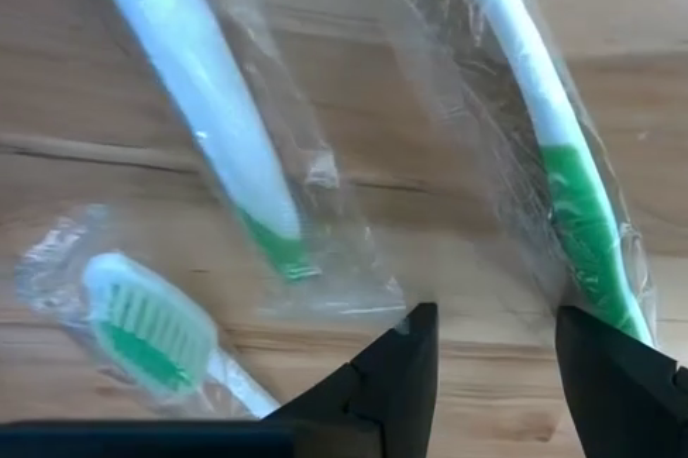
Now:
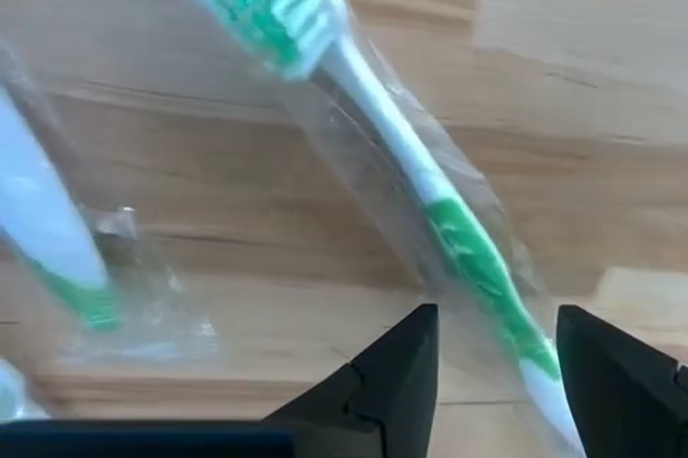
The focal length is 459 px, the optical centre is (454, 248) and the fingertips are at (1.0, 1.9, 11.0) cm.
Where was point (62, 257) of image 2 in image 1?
[265, 206]
